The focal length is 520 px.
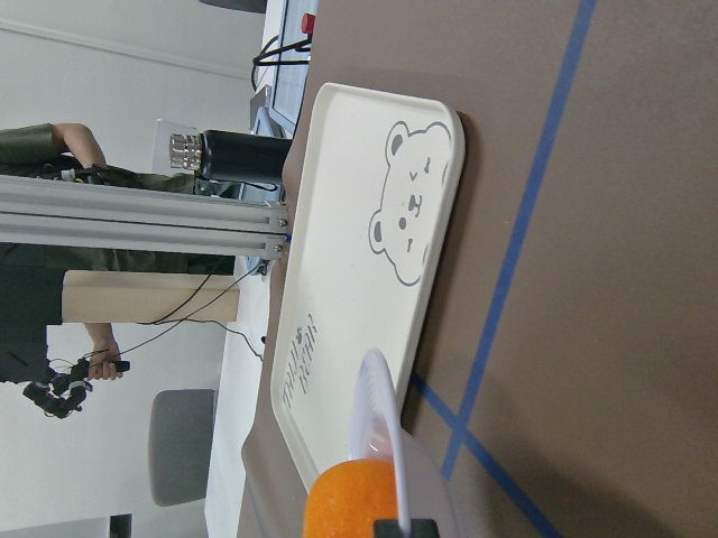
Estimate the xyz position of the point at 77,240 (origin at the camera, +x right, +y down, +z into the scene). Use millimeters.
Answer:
(-299, -28, 549)

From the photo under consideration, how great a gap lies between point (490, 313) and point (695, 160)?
134 millimetres

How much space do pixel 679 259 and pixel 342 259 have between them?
0.319 metres

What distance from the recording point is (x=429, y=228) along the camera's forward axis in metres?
0.346

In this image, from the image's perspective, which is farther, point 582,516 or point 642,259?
point 582,516

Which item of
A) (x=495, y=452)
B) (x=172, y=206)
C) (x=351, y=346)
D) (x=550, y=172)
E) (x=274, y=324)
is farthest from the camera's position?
(x=274, y=324)

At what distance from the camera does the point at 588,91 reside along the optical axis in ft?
0.785

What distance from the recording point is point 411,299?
14.39 inches

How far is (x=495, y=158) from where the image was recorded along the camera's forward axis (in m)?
0.298

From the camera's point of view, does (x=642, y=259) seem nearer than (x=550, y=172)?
Yes

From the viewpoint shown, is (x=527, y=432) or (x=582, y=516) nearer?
(x=582, y=516)

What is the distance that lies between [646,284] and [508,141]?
0.114 metres

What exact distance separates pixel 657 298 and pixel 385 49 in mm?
309

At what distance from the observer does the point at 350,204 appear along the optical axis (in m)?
0.473

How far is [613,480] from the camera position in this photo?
0.726 feet

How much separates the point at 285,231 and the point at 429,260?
0.332m

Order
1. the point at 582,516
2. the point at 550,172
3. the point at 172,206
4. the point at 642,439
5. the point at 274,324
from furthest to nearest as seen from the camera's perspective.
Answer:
the point at 274,324
the point at 172,206
the point at 550,172
the point at 582,516
the point at 642,439

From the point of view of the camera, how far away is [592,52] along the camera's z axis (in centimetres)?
23.7

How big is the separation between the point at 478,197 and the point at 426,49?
0.423 feet

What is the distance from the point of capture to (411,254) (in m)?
0.368

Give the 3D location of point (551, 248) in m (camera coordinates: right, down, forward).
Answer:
(0.096, -0.009, 0.258)

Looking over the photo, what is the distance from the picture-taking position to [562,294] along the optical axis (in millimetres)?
251

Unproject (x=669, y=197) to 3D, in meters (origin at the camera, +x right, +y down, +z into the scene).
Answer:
(0.121, -0.027, 0.202)
